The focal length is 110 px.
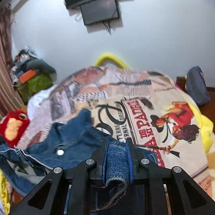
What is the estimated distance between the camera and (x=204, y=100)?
0.85 meters

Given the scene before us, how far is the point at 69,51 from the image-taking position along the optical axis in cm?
126.1

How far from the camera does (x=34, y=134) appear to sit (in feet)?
1.42

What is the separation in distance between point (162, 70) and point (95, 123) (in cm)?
122.7

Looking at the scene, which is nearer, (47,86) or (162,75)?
(162,75)

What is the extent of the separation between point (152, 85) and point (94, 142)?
0.37m

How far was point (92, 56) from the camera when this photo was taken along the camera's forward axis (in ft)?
4.16

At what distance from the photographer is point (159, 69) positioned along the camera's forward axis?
1.17m

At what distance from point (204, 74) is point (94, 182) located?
168.9 centimetres

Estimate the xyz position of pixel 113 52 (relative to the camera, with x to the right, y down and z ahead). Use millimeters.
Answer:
(56, -667, 1184)

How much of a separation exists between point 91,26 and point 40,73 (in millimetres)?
1009

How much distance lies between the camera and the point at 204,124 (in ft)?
0.79

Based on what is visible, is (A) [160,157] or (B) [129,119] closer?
(A) [160,157]

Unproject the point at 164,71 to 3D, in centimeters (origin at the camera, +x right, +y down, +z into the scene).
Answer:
(71.1, -47.1, 116.3)

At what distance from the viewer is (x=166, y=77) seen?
519mm

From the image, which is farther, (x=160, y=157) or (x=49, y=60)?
(x=49, y=60)

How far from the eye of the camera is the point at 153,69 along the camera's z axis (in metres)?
1.20
